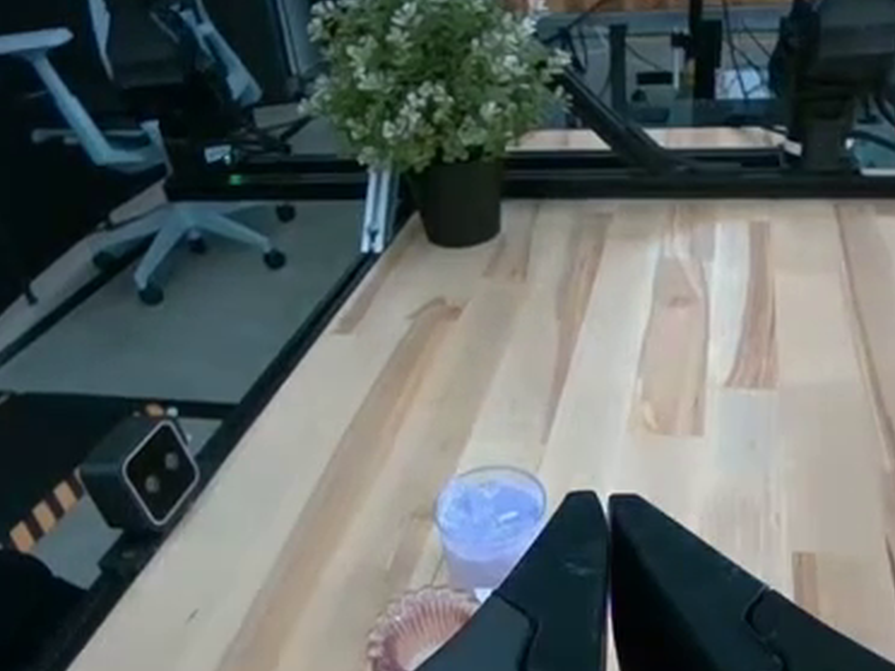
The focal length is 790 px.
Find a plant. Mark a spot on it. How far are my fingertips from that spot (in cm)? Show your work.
Where the fingertips would meet: pixel (621, 540), depth ≈ 10.9 cm
Plant: pixel (434, 92), depth ≈ 53.4 cm
Forward = object depth − fingertip depth = 53.4 − 10.9 = 42.5 cm
Right of the fingertips ≈ -8.6 cm
Down from the fingertips ≈ -23.2 cm
Total distance = √(forward² + right² + down²) = √(42.5² + (-8.6)² + (-23.2)²) = 49.2 cm
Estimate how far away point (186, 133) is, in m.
0.765
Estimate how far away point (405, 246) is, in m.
0.677
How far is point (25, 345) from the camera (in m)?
2.279
